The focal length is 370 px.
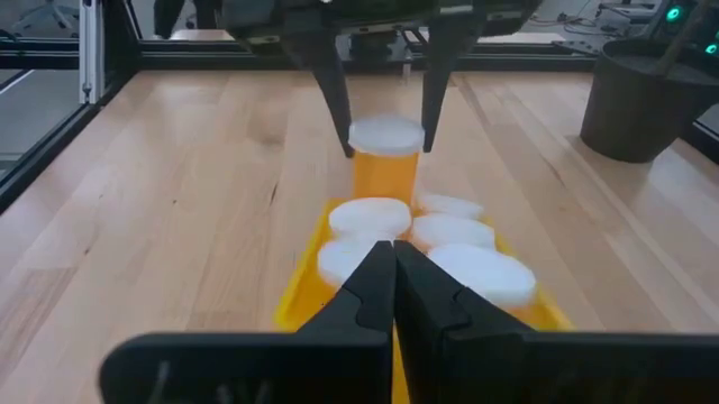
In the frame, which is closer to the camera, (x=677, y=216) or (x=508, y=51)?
(x=677, y=216)

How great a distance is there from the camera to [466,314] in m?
0.064

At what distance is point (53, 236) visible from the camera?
0.951 ft

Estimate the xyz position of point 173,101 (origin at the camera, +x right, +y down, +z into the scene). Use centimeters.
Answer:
(-23.9, -13.1, 46.6)

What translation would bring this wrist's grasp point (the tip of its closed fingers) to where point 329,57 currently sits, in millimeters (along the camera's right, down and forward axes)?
(-28, -104, 104)

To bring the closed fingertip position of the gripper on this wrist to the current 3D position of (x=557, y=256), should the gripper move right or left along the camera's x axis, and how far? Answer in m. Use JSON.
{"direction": "right", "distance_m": 0.150}

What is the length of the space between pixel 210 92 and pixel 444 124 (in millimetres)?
311

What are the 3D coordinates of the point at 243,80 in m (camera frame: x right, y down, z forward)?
(-0.168, -0.177, 0.523)

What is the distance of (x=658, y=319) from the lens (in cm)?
25.5

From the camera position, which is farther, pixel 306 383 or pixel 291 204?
pixel 291 204

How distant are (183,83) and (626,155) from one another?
560 mm

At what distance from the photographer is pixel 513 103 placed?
49.5 cm

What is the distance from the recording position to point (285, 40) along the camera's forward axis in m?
0.210

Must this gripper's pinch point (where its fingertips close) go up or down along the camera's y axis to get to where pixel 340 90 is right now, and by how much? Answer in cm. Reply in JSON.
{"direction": "up", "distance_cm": 8.7}

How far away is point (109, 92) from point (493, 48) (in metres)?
0.572

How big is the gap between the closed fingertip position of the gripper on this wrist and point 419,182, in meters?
0.260

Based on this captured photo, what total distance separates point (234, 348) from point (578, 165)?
0.440m

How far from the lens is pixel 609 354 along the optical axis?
0.034m

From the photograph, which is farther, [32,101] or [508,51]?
[508,51]

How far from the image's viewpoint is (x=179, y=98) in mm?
474

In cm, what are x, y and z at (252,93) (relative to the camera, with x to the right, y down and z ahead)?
(-14.5, -14.8, 49.1)

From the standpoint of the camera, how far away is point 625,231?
0.319 metres

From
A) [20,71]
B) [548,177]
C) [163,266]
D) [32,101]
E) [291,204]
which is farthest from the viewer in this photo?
[20,71]

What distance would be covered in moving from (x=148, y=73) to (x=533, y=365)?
2.051 feet

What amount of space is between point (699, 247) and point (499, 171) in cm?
17.6

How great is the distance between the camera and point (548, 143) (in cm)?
42.4

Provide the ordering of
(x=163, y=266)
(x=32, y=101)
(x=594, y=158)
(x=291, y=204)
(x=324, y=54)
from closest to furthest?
(x=324, y=54)
(x=163, y=266)
(x=291, y=204)
(x=594, y=158)
(x=32, y=101)
